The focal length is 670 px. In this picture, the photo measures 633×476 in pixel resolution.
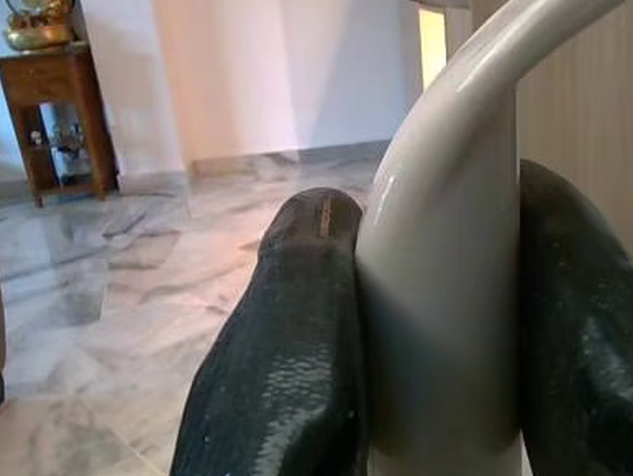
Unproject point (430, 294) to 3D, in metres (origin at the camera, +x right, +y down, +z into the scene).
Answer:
(0.012, 0.006, 0.072)

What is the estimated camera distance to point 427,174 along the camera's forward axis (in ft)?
0.23

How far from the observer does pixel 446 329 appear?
2.88 inches

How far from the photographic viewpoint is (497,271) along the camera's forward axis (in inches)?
2.81

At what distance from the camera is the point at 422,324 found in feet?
0.24

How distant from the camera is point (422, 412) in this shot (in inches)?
3.06

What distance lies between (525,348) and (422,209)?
0.069 feet

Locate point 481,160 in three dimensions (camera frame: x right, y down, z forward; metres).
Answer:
(0.017, -0.008, 0.069)

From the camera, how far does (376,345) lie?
78 mm

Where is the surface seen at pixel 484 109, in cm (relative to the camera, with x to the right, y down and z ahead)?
(1.7, -1.3, 6.6)

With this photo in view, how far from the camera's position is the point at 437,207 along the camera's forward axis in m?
0.07

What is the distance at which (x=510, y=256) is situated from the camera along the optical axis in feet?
0.24

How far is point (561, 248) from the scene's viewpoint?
2.77 inches
